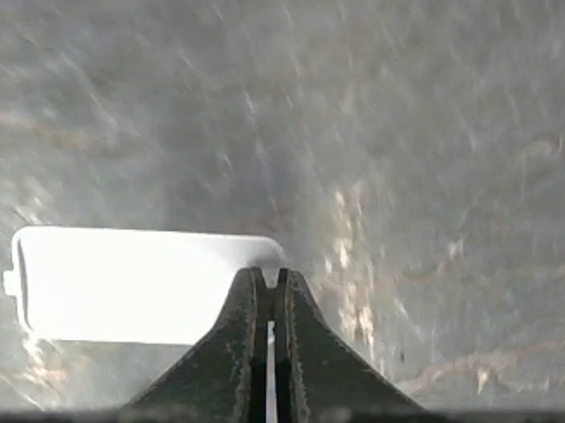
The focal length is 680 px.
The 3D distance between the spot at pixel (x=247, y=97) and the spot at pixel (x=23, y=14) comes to 76mm.
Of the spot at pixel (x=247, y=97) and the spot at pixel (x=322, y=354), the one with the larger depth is the spot at pixel (x=247, y=97).
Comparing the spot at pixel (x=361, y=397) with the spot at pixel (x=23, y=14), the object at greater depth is the spot at pixel (x=23, y=14).
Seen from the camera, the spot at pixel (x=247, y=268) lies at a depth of 146mm.
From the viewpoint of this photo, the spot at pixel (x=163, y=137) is 219mm away.
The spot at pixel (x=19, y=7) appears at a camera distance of 214mm.
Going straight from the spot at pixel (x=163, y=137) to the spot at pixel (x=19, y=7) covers 61mm.
